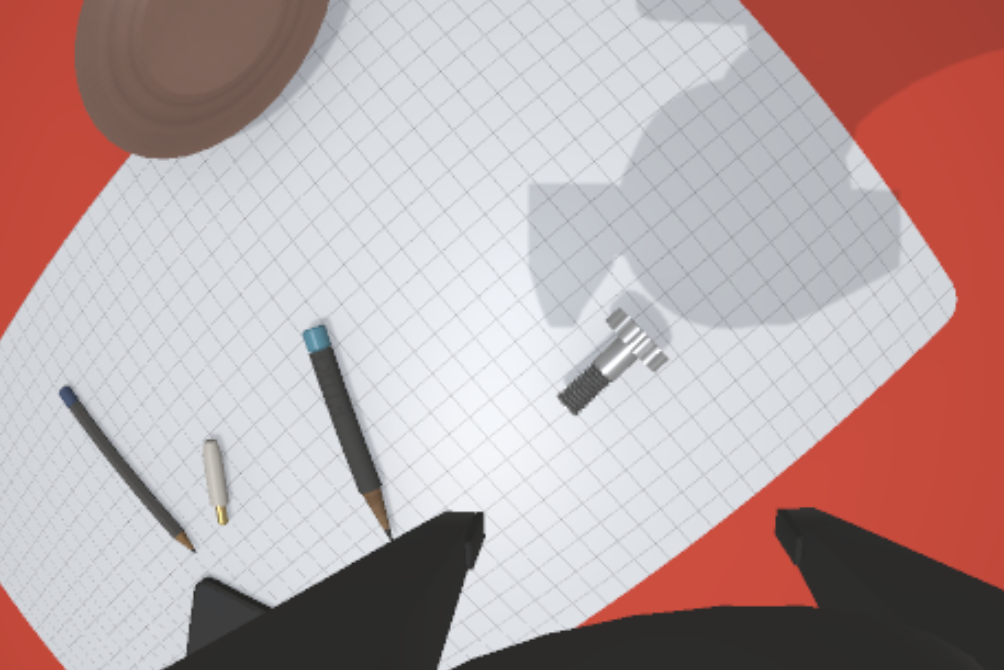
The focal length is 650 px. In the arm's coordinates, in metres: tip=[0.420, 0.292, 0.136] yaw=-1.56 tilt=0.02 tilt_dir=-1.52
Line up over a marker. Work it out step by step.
Marker: pixel (346, 422)
Going straight down, the gripper lands at: (609, 411)
Error right in the picture ≈ -0.113 m
Error up in the picture ≈ -0.004 m
Picture right, in the arm's axes = (cos(yaw), sin(yaw)) = (cos(-1.56), sin(-1.56)) = (0.011, -1.000)
Picture up, in the arm's axes = (-sin(yaw), cos(yaw)) = (1.000, 0.011)
Move = error right · picture right + error up · picture up = -0.113 · (0.011, -1.000) + (-0.004) · (1.000, 0.011) = (-0.005, 0.113) m
Target = tip + move = (0.420, 0.292) + (-0.005, 0.113) = (0.415, 0.405) m
Length of the move = √((-0.005)² + 0.113²) = 0.113 m
Lined up before the move (within 0.02 m)? 0.113 ≥ 0.02, so no
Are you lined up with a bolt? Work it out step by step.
Bolt: pixel (611, 363)
Going straight down, the gripper lands at: (609, 411)
Error right in the picture ≈ 0.000 m
Error up in the picture ≈ 0.025 m
Picture right, in the arm's axes = (cos(yaw), sin(yaw)) = (cos(-1.56), sin(-1.56)) = (0.011, -1.000)
Picture up, in the arm's axes = (-sin(yaw), cos(yaw)) = (1.000, 0.011)
Move = error right · picture right + error up · picture up = 0.000 · (0.011, -1.000) + 0.025 · (1.000, 0.011) = (0.025, 0.000) m
Target = tip + move = (0.420, 0.292) + (0.025, 0.000) = (0.445, 0.292) m
Length of the move = √(0.025² + 0.000²) = 0.025 m
Lined up (within 0.02 m)? 0.025 ≥ 0.02, so no
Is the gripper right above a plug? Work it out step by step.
Plug: pixel (216, 479)
Going straight down, the gripper lands at: (609, 411)
Error right in the picture ≈ -0.185 m
Error up in the picture ≈ -0.037 m
Picture right, in the arm's axes = (cos(yaw), sin(yaw)) = (cos(-1.56), sin(-1.56)) = (0.011, -1.000)
Picture up, in the arm's axes = (-sin(yaw), cos(yaw)) = (1.000, 0.011)
Move = error right · picture right + error up · picture up = -0.185 · (0.011, -1.000) + (-0.037) · (1.000, 0.011) = (-0.039, 0.185) m
Target = tip + move = (0.420, 0.292) + (-0.039, 0.185) = (0.381, 0.477) m
Length of the move = √((-0.039)² + 0.185²) = 0.189 m
Lined up (within 0.02 m)? 0.189 ≥ 0.02, so no
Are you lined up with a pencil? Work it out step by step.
Pencil: pixel (124, 469)
Going straight down, the gripper lands at: (609, 411)
Error right in the picture ≈ -0.247 m
Error up in the picture ≈ -0.038 m
Picture right, in the arm's axes = (cos(yaw), sin(yaw)) = (cos(-1.56), sin(-1.56)) = (0.011, -1.000)
Picture up, in the arm's axes = (-sin(yaw), cos(yaw)) = (1.000, 0.011)
Move = error right · picture right + error up · picture up = -0.247 · (0.011, -1.000) + (-0.038) · (1.000, 0.011) = (-0.041, 0.247) m
Target = tip + move = (0.420, 0.292) + (-0.041, 0.247) = (0.379, 0.539) m
Length of the move = √((-0.041)² + 0.247²) = 0.250 m
Lined up (within 0.02 m)? 0.250 ≥ 0.02, so no
